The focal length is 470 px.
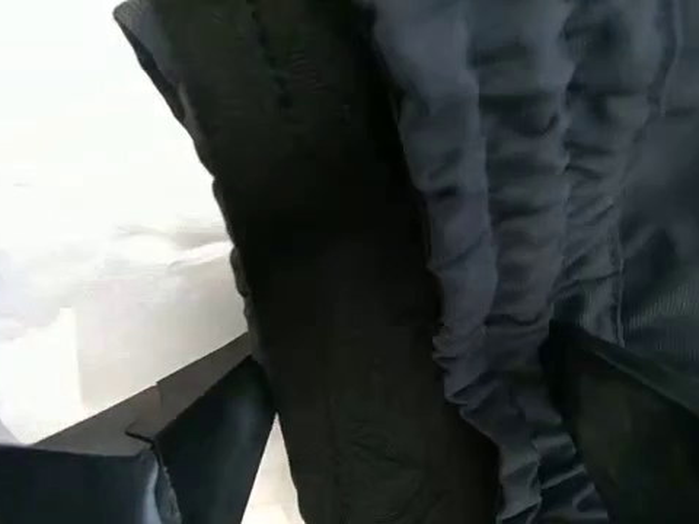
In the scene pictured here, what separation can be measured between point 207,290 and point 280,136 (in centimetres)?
4.1

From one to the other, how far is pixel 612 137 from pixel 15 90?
11.5 centimetres

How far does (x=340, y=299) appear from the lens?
0.09 metres

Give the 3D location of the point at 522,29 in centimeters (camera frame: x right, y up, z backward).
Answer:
(2.9, 3.9, -7.8)

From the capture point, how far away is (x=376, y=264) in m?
0.09

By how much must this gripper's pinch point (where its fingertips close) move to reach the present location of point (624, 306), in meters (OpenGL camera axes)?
(0.051, 0.010, 0.000)

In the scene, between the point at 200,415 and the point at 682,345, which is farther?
the point at 682,345

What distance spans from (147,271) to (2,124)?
37mm

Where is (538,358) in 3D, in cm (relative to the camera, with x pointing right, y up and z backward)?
(4.1, -2.1, -9.9)

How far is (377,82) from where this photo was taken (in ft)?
0.24

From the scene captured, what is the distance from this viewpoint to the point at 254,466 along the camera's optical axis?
0.09m

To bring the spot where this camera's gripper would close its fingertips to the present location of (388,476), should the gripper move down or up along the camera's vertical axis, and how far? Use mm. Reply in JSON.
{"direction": "down", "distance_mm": 24}

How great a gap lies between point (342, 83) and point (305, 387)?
55 millimetres

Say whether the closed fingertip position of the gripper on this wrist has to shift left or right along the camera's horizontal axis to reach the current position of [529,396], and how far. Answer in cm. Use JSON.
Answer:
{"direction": "right", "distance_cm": 2.4}

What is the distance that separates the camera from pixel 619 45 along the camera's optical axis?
8.8cm

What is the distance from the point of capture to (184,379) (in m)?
0.08

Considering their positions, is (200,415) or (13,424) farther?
(13,424)

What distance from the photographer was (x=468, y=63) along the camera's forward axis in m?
0.08

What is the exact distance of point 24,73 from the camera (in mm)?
89

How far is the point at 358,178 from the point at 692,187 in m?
0.08

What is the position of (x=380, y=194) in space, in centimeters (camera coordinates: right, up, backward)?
(0.5, 1.2, -8.1)

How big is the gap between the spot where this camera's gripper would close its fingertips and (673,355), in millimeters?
66

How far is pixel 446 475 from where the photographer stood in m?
0.10
